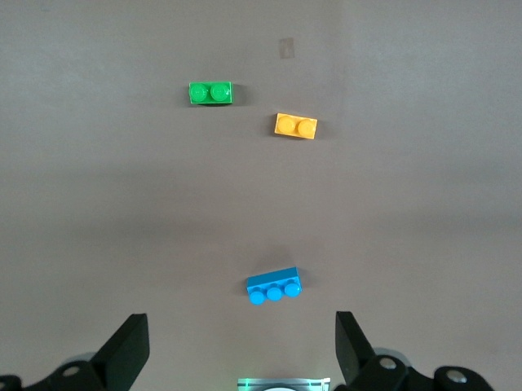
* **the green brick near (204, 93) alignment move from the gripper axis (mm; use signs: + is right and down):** -77, -191
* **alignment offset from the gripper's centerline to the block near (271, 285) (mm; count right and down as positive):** 23, 124
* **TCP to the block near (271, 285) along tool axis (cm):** 38
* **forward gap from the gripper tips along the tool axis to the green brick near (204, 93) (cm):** 32
